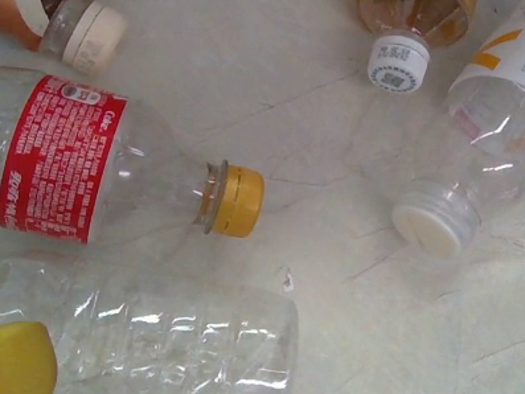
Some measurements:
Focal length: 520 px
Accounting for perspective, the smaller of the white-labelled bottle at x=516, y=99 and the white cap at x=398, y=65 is the white cap.
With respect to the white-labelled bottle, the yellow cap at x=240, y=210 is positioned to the left in the frame.
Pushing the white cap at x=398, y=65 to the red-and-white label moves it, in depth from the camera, closer
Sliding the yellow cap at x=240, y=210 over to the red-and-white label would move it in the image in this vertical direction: up.
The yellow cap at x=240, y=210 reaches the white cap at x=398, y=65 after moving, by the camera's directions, 7.3 cm right, 6.8 cm up and 5.1 cm forward.
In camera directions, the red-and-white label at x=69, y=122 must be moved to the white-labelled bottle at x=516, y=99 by 18.9 cm right, 1.6 cm up and 8.2 cm forward.
